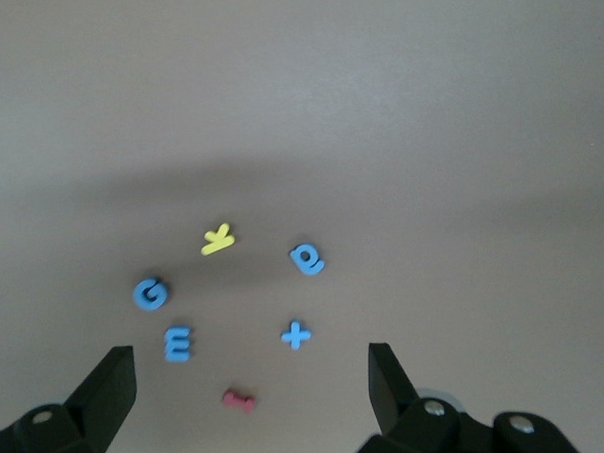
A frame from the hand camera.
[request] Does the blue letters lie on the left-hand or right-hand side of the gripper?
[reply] left
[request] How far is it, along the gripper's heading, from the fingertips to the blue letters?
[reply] 0.236 m
